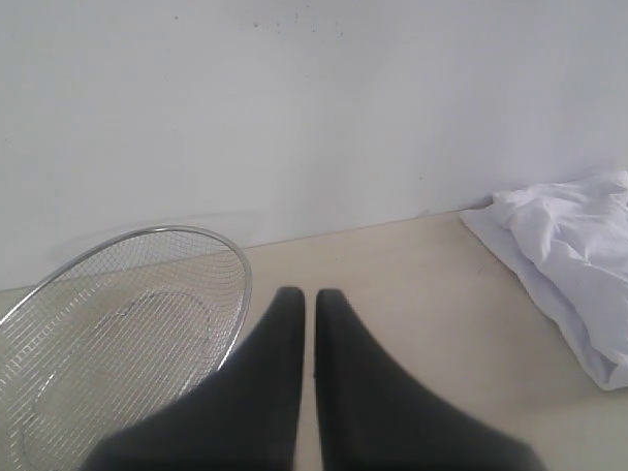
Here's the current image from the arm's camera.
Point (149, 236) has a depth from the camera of 613mm.
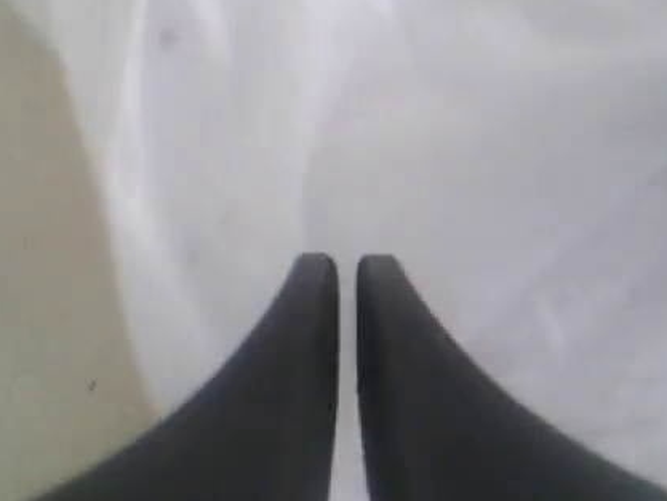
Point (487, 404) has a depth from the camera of 82mm.
